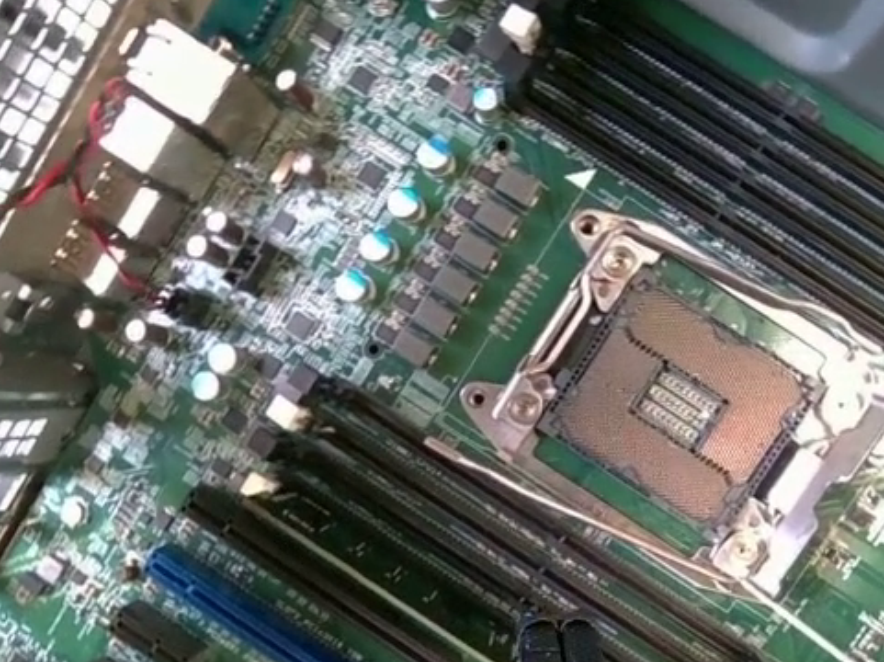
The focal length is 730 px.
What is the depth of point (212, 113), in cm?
17.5
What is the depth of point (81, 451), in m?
0.211
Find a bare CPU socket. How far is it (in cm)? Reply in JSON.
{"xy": [680, 401], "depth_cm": 19.6}
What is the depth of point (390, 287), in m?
0.201
